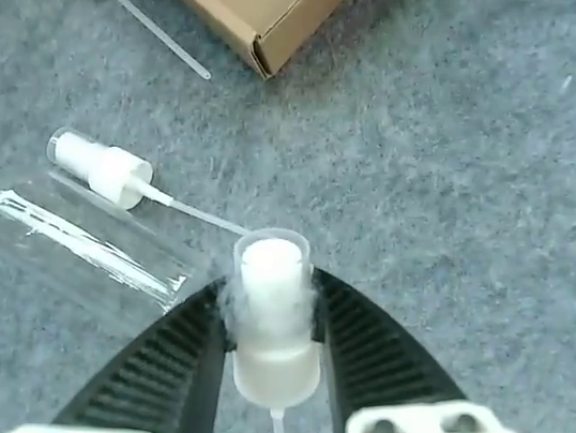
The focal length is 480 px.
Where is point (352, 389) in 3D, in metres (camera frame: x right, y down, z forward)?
(0.012, 0.031, 0.089)

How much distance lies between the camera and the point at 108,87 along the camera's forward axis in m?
0.218

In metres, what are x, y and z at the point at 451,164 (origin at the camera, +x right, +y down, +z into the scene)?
(0.068, -0.022, 0.203)

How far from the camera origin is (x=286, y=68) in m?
0.211

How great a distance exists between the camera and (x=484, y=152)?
202 mm

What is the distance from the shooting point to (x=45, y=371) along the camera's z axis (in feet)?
0.727

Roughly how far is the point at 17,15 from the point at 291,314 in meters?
0.201

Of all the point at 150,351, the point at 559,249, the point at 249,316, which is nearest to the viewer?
the point at 150,351

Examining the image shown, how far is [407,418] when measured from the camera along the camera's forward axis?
0.078 meters

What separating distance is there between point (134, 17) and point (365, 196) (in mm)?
131

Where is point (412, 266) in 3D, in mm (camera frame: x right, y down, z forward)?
(52, 21, 205)

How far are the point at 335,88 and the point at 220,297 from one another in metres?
0.121

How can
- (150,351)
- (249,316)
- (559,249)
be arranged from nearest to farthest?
(150,351), (249,316), (559,249)

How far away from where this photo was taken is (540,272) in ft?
0.656

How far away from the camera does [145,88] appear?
21.6 cm

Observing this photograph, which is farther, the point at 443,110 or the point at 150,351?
the point at 443,110

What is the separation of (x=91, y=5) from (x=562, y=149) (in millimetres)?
212

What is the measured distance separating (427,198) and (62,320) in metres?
0.173

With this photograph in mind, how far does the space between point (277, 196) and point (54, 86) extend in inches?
4.57

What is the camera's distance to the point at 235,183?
0.213 metres

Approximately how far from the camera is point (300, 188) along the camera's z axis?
210mm

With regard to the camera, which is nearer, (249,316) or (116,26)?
(249,316)

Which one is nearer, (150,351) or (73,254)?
(150,351)
